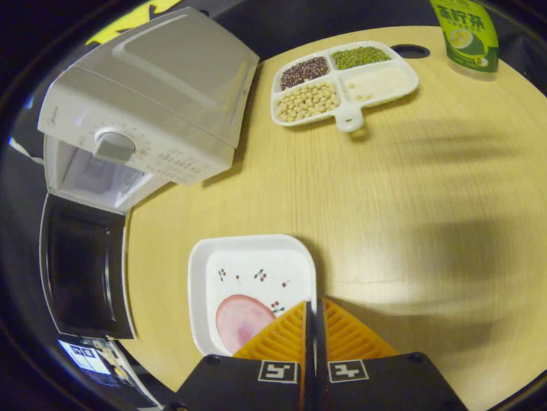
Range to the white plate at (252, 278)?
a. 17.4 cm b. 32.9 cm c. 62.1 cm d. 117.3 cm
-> a
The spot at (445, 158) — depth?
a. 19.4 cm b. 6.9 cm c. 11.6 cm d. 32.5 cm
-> c
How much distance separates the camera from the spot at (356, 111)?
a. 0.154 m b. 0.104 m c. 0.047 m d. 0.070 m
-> a
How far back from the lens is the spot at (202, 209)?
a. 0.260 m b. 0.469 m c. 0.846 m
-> a
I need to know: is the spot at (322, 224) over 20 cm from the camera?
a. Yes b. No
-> b
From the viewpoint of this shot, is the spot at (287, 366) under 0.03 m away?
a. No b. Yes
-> a
